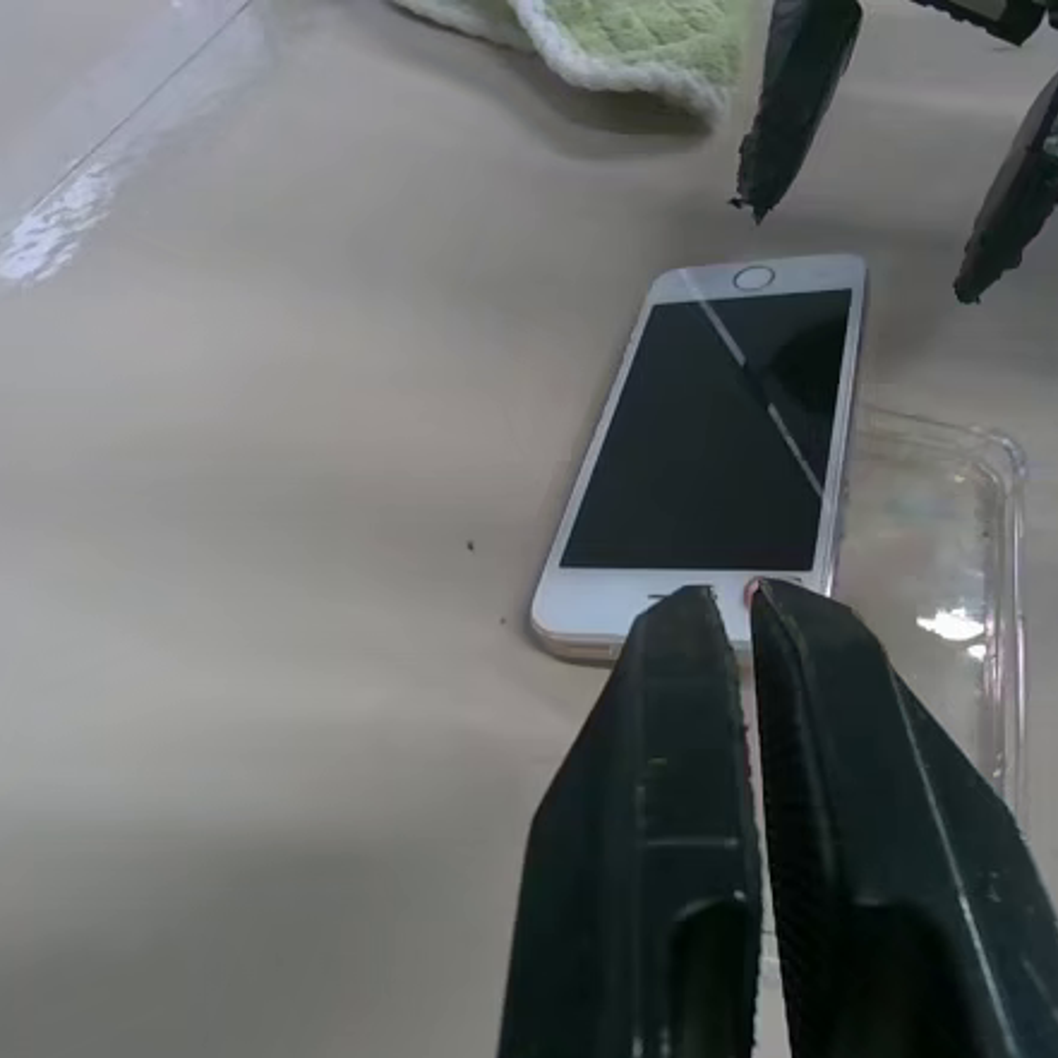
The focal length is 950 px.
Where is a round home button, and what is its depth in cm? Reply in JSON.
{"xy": [752, 277], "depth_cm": 23.6}
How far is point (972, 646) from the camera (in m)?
0.19
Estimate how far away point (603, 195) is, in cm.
27.0
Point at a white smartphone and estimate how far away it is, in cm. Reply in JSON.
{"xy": [708, 481], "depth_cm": 19.8}
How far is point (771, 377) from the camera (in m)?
0.21
